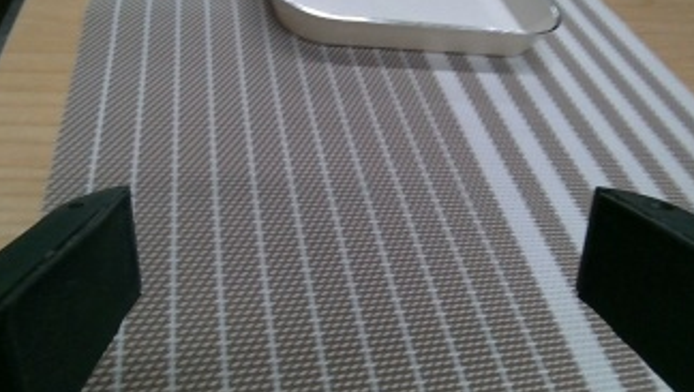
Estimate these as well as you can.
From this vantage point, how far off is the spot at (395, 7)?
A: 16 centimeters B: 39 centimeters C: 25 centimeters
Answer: C
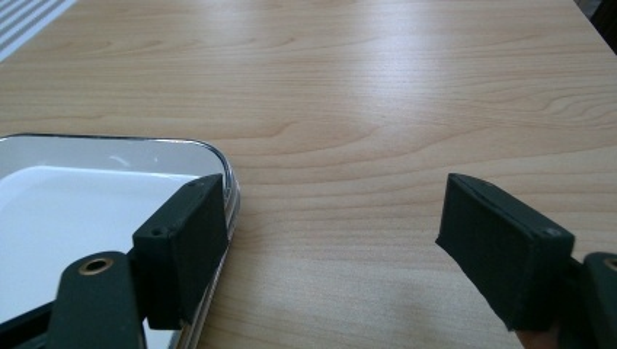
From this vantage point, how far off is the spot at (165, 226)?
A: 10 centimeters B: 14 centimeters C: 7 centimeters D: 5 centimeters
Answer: C
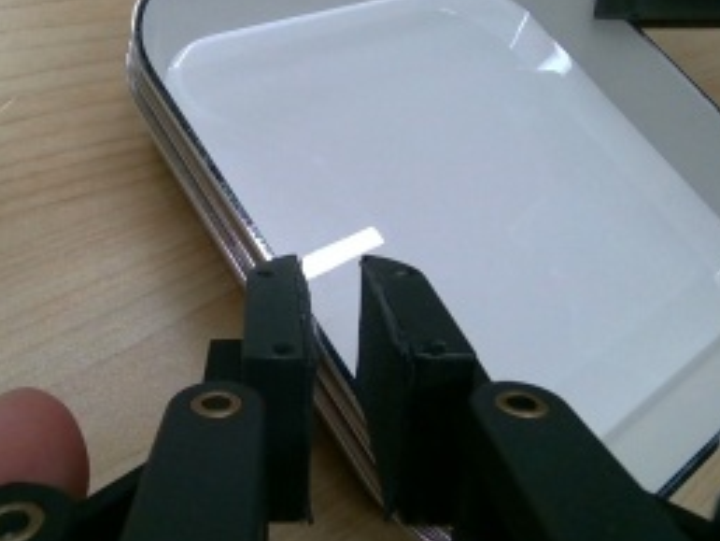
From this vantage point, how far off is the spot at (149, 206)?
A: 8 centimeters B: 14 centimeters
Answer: B
